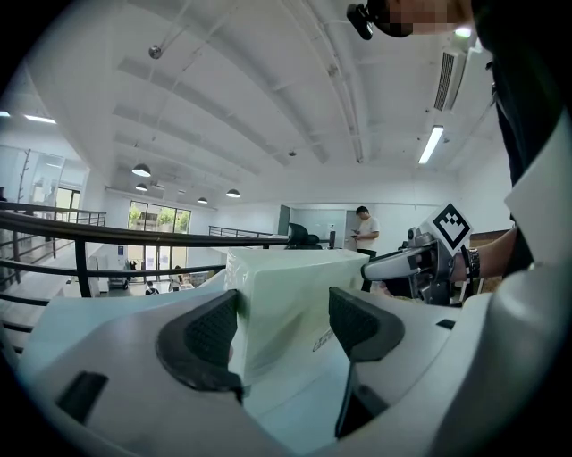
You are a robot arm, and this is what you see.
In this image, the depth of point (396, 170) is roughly 302.7 centimetres.
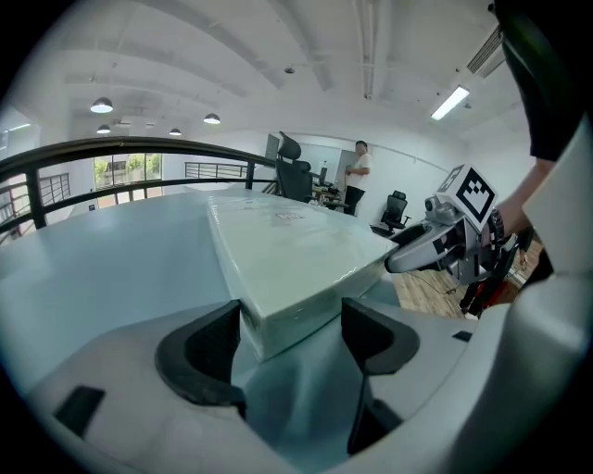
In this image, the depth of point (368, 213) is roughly 358.9 centimetres.
